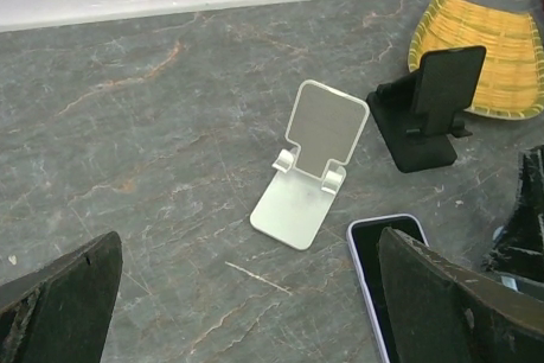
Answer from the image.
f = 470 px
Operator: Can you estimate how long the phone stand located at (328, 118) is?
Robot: 15.3 centimetres.
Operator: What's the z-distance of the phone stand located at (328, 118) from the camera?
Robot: 41.3 centimetres.
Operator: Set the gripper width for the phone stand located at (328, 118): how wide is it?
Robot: 6.8 centimetres.
